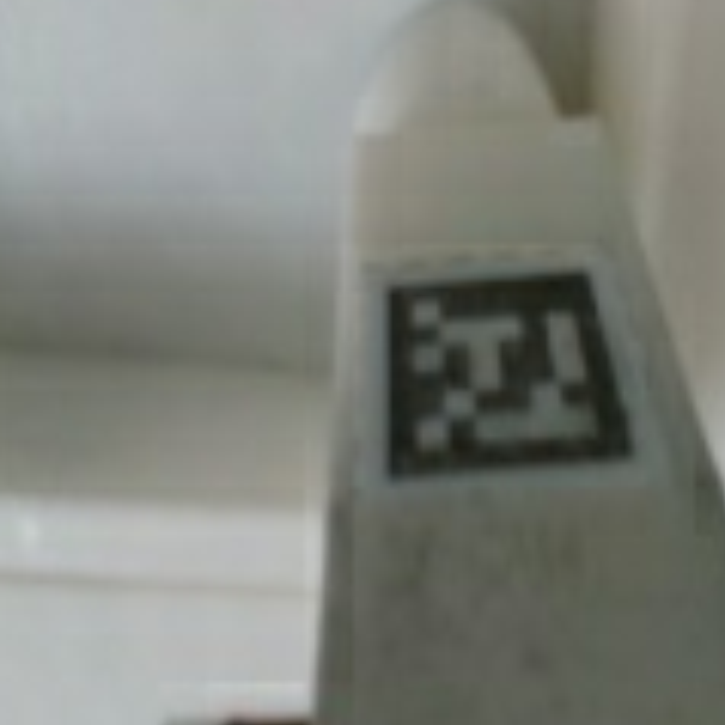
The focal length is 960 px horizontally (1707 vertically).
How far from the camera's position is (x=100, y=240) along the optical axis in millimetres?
148

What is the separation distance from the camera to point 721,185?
115 mm

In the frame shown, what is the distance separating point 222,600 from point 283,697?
0.038 ft

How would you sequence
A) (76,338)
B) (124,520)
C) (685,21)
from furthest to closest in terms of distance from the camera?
(76,338), (124,520), (685,21)

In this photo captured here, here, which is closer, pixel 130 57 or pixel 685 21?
pixel 685 21

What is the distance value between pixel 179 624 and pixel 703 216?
76 millimetres

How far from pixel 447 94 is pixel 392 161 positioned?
0.02 metres

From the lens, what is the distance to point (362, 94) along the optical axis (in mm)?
141

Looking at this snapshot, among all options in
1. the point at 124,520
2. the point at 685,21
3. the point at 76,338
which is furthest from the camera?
the point at 76,338

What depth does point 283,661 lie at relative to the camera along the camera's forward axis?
13.5cm

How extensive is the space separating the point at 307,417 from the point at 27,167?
45 mm

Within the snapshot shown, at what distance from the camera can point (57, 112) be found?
144mm

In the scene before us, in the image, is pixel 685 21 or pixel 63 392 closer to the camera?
pixel 685 21

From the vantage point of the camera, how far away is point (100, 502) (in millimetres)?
132

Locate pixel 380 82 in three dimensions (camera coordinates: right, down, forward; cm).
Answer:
(0.3, -2.2, 13.6)

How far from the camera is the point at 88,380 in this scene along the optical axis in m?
0.15

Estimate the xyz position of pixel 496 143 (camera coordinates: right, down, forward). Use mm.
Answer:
(15, -14, 105)

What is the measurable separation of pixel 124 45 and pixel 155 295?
0.072ft

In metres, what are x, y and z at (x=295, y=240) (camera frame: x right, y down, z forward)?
(-0.010, -0.010, 0.147)

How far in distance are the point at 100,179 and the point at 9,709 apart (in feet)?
0.14

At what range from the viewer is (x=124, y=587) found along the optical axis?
133mm

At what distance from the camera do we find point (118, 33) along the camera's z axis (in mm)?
140
